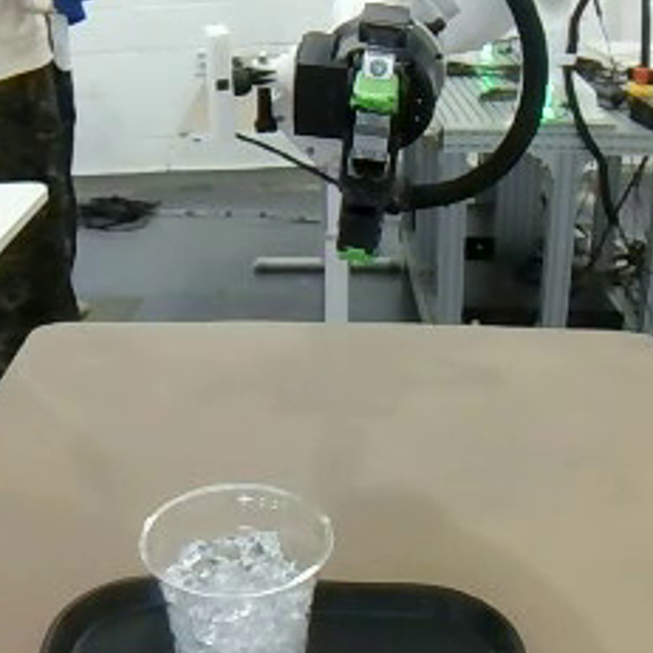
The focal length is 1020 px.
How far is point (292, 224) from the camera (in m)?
3.814
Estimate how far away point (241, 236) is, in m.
3.711
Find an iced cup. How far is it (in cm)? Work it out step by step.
Location: (236, 609)
Opposite edges: (160, 587), (308, 623)
Apparent span = sqrt((308 - 160)^2 + (623 - 587)^2) = 152 px
Real span: about 7.3 cm
Depth = focal length * real span / apparent span = 1020 * 7.3 / 152 = 49.0 cm
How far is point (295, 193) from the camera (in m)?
4.173
